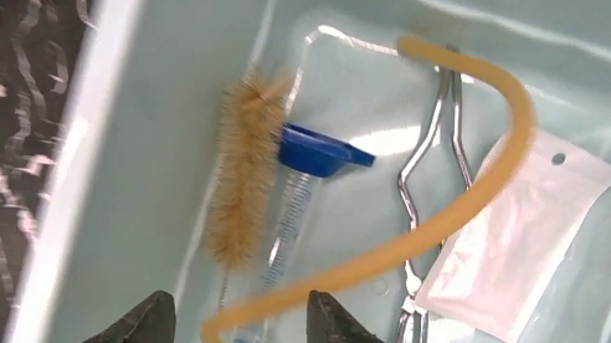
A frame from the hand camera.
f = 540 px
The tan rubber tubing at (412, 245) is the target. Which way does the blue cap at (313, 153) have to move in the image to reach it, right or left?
right
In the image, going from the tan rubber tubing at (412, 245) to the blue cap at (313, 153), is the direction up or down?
up
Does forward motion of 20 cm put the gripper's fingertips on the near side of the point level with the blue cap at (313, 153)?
no
